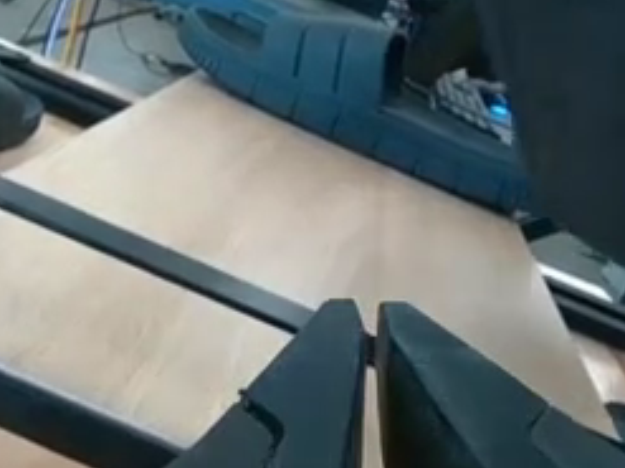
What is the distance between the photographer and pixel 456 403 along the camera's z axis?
7.5 cm

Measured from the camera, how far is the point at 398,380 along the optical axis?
8.7 cm

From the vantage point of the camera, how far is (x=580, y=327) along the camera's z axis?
780 mm

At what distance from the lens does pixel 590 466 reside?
6.4 cm

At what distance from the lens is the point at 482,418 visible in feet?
0.235

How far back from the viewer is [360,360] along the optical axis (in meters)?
0.085

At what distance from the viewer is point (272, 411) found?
0.072 meters

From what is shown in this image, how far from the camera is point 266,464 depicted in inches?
2.47
